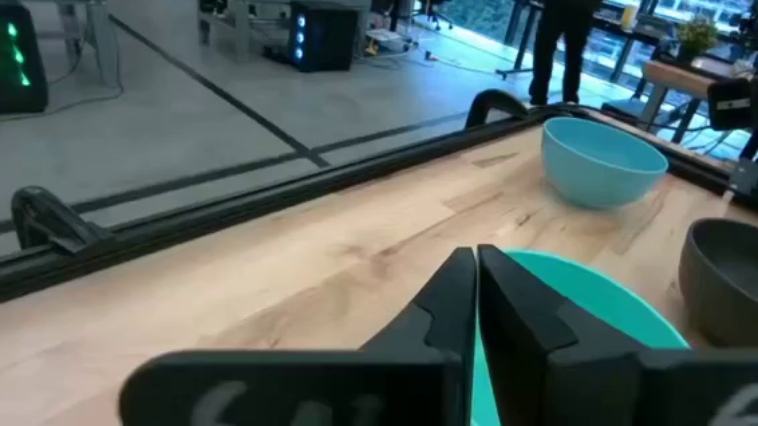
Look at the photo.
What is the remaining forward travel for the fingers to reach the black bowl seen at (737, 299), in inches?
about 5.8 inches
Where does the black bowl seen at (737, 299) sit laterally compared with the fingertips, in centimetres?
19.1 centimetres to the right
